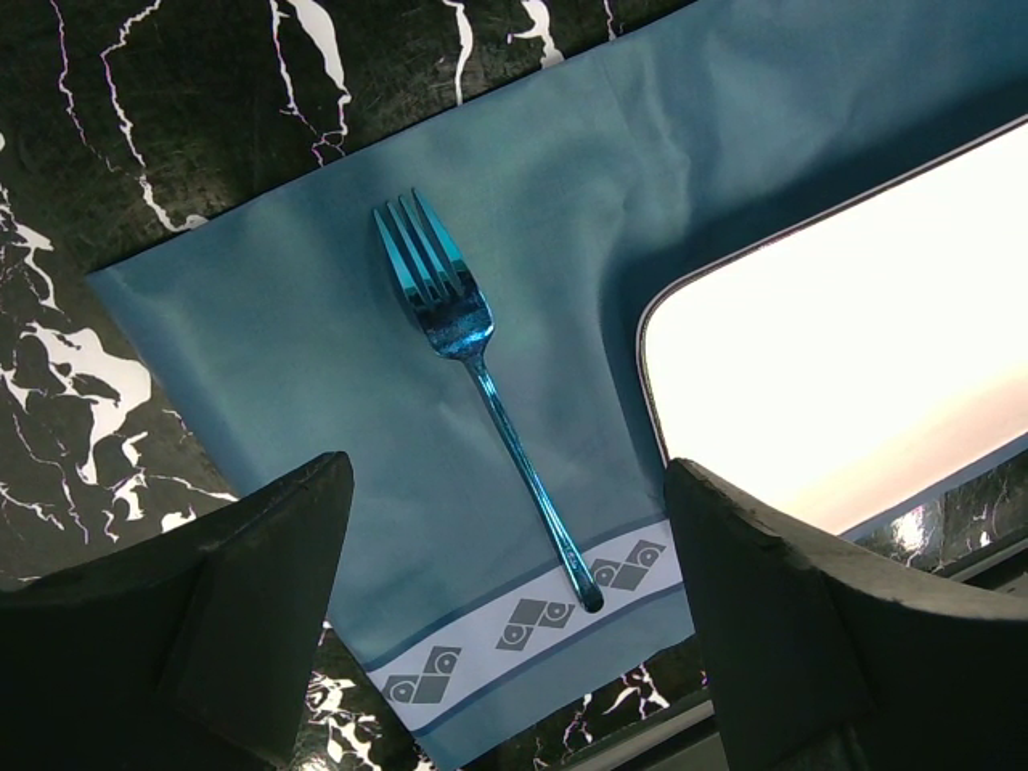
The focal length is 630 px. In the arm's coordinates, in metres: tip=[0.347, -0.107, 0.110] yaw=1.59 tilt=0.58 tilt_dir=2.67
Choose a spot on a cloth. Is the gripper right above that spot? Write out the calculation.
Cloth: at (630, 164)
Where the gripper would land: (434, 354)
Gap right in the picture ≈ 0.073 m
Gap up in the picture ≈ 0.069 m
Picture right, in the arm's axes = (cos(yaw), sin(yaw)) = (cos(1.59), sin(1.59)) = (-0.019, 1.000)
Picture up, in the arm's axes = (-sin(yaw), cos(yaw)) = (-1.000, -0.019)
Move = gap right * picture right + gap up * picture up = 0.073 * (-0.019, 1.000) + 0.069 * (-1.000, -0.019) = (-0.070, 0.072) m
New position = tip + move = (0.347, -0.107) + (-0.070, 0.072) = (0.277, -0.035) m
Length of the move = sqrt((-0.070)^2 + 0.072^2) = 0.100 m
Lined up (within 0.02 m)? 0.100 >= 0.02, so no
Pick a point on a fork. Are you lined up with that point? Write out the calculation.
Fork: at (440, 289)
Where the gripper would land: (434, 354)
Gap right in the picture ≈ 0.001 m
Gap up in the picture ≈ 0.027 m
Picture right, in the arm's axes = (cos(yaw), sin(yaw)) = (cos(1.59), sin(1.59)) = (-0.019, 1.000)
Picture up, in the arm's axes = (-sin(yaw), cos(yaw)) = (-1.000, -0.019)
Move = gap right * picture right + gap up * picture up = 0.001 * (-0.019, 1.000) + 0.027 * (-1.000, -0.019) = (-0.027, 0.000) m
New position = tip + move = (0.347, -0.107) + (-0.027, 0.000) = (0.320, -0.107) m
Length of the move = sqrt((-0.027)^2 + 0.000^2) = 0.027 m
Lined up (within 0.02 m)? 0.027 >= 0.02, so no
